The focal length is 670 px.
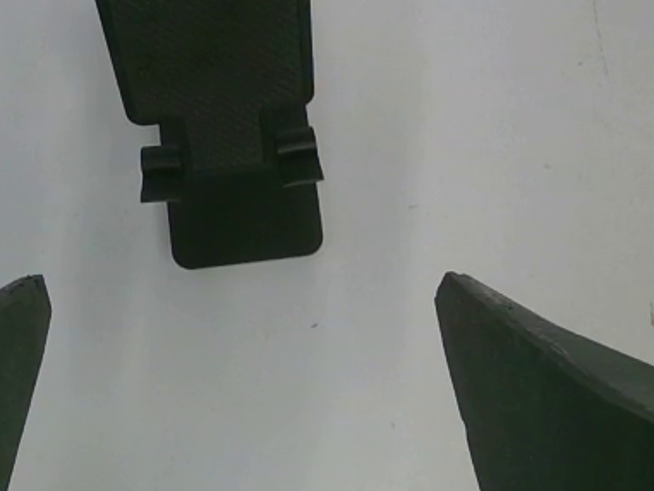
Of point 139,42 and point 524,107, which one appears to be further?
point 524,107

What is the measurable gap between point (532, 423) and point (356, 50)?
248 millimetres

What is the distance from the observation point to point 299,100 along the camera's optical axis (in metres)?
0.236

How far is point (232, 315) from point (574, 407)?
0.231 metres

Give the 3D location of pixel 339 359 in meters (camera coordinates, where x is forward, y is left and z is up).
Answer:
(0.314, -0.005, -0.052)

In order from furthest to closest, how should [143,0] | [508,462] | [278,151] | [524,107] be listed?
1. [524,107]
2. [278,151]
3. [143,0]
4. [508,462]

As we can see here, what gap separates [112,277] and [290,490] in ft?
0.415

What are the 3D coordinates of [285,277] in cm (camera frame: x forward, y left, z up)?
(31.4, 2.0, -1.4)

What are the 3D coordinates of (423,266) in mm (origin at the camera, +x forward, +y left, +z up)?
(319, -43, -9)

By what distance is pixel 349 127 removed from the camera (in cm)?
32.0

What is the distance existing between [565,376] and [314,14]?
0.264 metres

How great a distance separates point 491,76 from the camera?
32.6cm

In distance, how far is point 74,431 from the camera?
30.4 centimetres

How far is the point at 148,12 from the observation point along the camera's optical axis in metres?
0.205

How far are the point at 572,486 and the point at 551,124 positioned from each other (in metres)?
0.258

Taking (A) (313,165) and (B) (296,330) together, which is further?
(B) (296,330)

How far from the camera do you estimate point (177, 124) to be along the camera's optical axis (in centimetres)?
23.6

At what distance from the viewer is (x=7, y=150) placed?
12.14 inches

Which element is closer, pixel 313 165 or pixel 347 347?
pixel 313 165

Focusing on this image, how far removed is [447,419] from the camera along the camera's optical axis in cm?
31.6

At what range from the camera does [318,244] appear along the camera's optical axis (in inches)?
12.19

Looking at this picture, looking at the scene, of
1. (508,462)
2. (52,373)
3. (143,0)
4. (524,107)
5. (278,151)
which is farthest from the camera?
(524,107)

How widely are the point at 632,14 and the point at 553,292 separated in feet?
0.458
